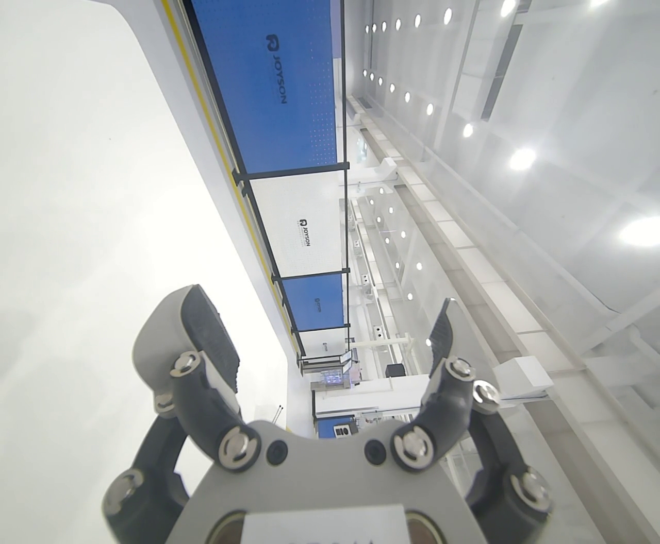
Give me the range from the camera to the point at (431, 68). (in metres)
5.128m.
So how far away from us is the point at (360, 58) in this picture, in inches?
292.7in.
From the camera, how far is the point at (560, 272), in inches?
133.6in.
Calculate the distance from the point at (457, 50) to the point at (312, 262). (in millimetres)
5370mm.
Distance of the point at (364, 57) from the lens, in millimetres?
7420mm.
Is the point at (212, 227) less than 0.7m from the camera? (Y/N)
Y.
